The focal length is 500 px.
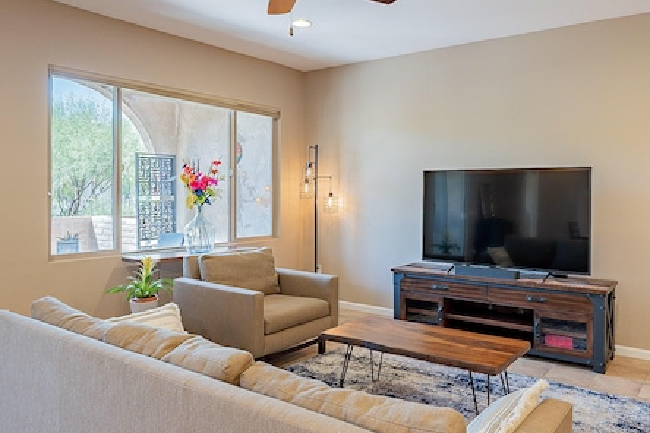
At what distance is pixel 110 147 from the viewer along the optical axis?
14.7ft

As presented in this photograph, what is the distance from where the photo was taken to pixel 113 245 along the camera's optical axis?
4486 millimetres

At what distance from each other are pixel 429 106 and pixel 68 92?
3230 millimetres

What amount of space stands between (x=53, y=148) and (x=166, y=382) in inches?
128

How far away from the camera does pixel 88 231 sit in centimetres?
436

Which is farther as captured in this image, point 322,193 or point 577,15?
point 322,193

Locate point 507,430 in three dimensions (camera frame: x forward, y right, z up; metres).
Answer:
(1.37, 0.51, -0.59)

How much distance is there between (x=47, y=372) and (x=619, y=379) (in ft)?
11.5

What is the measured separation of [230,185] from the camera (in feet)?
17.8

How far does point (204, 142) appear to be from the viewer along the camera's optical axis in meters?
5.19

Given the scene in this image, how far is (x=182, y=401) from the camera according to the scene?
145 cm

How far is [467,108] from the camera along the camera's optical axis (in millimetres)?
4752

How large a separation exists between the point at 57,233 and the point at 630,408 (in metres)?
4.28

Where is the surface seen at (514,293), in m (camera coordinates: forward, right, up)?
(3.94, 1.53, -0.62)

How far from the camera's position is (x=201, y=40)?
489 centimetres

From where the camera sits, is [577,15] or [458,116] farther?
[458,116]

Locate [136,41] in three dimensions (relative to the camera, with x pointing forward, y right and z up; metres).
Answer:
(4.50, -1.63, 1.54)

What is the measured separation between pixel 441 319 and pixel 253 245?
227 centimetres

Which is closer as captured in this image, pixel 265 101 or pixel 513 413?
pixel 513 413

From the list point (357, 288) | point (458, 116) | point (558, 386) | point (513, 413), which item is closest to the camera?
point (513, 413)

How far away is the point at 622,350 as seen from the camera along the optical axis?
3.94 metres

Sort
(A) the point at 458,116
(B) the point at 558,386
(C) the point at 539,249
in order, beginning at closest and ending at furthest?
(B) the point at 558,386
(C) the point at 539,249
(A) the point at 458,116

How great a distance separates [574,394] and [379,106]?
134 inches
